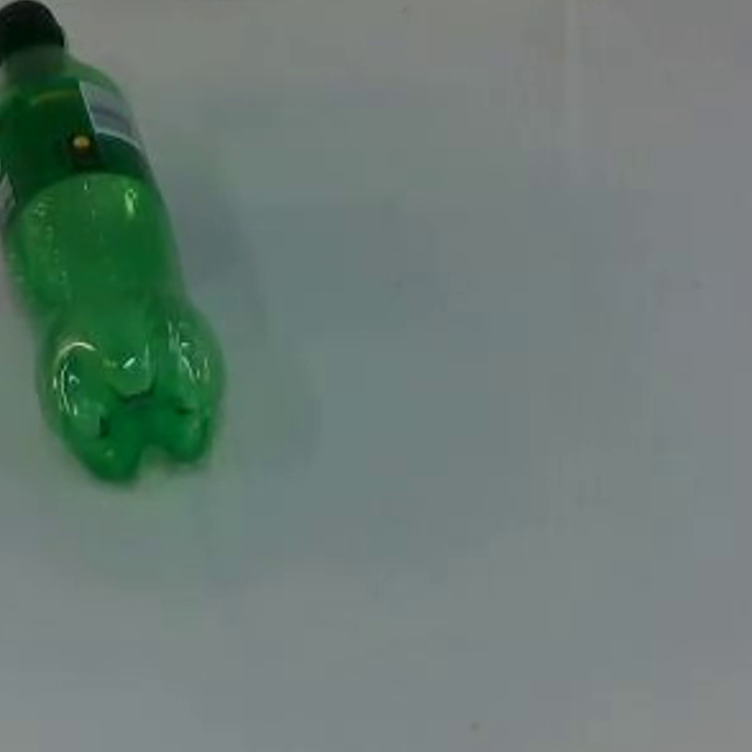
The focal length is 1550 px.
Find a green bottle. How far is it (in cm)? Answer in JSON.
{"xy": [129, 364], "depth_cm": 48.7}
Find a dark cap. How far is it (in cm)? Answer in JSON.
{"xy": [21, 24], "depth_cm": 63.7}
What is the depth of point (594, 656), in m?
0.464
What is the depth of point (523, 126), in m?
0.636
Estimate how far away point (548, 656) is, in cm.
46.5
